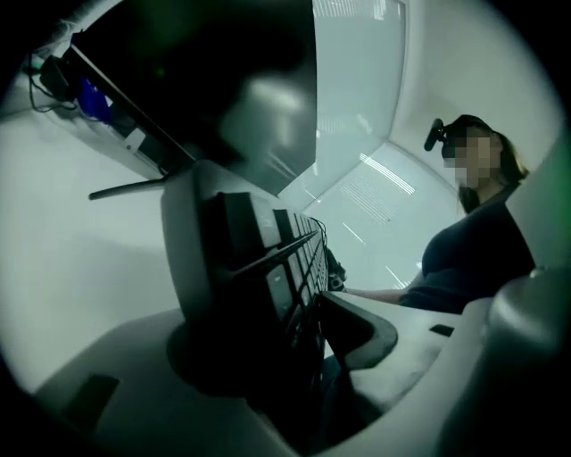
[request] Tell me the distance from the viewpoint to pixel (328, 209).
[1] 329.5 centimeters
[2] 178.5 centimeters
[3] 608.3 centimeters
[4] 96.7 centimeters
[reply] 4
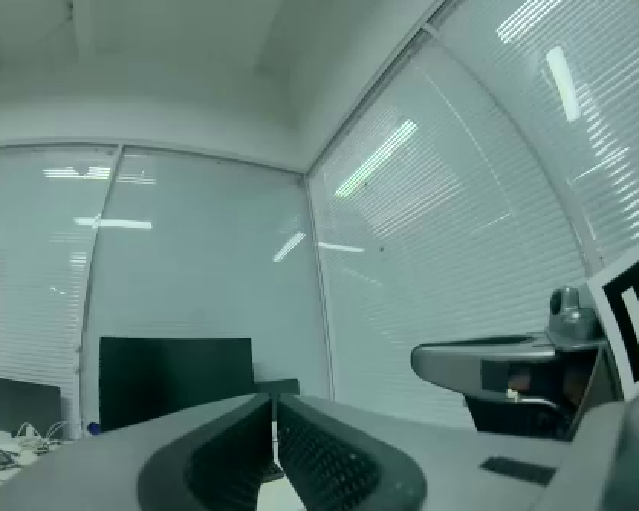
[request] Tell me the distance from the viewpoint to pixel (115, 299).
[1] 28.2 centimeters
[2] 76.3 centimeters
[3] 46.4 centimeters
[4] 125.5 centimeters
[reply] 2
